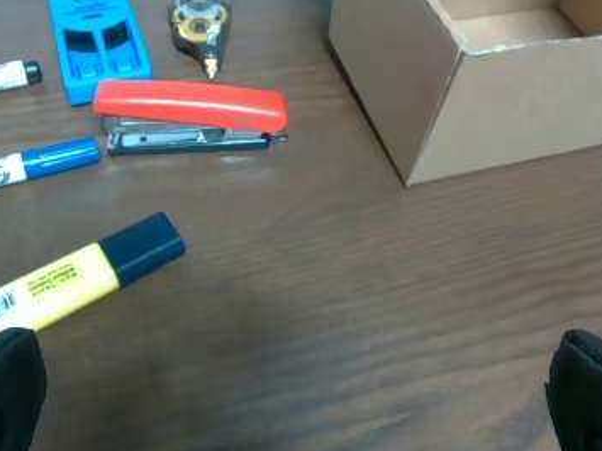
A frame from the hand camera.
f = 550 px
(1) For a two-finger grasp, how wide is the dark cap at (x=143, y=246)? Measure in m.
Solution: 0.031 m.
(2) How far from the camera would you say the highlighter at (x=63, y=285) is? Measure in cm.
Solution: 23.6 cm.
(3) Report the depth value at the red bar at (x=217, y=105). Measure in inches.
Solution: 11.8 in.
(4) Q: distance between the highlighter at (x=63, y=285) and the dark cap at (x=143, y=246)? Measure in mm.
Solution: 37 mm.
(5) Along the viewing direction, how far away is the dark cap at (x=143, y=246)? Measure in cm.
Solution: 25.2 cm.
